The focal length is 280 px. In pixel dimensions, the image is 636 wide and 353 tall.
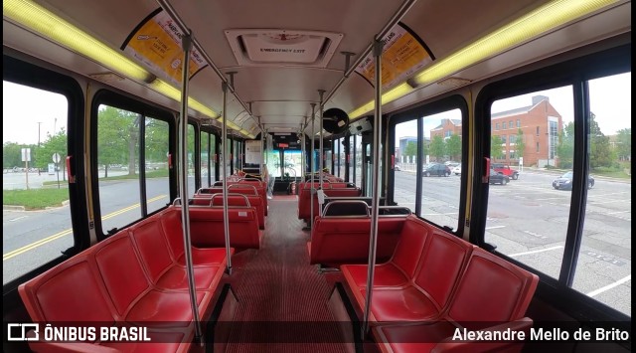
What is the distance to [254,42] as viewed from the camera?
2531 mm

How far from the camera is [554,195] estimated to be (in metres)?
2.46

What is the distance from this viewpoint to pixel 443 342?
1531 millimetres

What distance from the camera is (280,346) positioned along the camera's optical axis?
2.46 m

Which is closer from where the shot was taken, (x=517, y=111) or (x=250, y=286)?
(x=517, y=111)

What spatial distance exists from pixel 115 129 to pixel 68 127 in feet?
2.36

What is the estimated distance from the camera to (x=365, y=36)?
241 cm

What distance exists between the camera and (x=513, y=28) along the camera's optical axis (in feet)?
6.13

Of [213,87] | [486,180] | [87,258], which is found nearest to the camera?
[87,258]

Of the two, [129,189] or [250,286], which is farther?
[129,189]

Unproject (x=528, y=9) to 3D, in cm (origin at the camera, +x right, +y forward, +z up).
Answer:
(123, 166, 97)

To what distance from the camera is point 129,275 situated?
7.68 feet

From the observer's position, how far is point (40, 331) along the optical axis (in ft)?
4.89

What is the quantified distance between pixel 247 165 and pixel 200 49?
11233mm

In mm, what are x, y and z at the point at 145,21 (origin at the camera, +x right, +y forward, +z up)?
(-1253, 2068, 1127)

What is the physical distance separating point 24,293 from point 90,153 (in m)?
1.91

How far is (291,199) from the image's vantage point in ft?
35.9

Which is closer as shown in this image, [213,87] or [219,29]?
[219,29]

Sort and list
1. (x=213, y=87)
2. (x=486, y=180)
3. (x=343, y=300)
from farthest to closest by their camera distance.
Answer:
1. (x=213, y=87)
2. (x=486, y=180)
3. (x=343, y=300)

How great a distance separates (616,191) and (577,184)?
0.23m

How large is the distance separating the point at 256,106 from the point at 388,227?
391 centimetres

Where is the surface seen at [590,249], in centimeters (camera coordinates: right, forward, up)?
(211, 220, -56)

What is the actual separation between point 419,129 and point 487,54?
2339mm
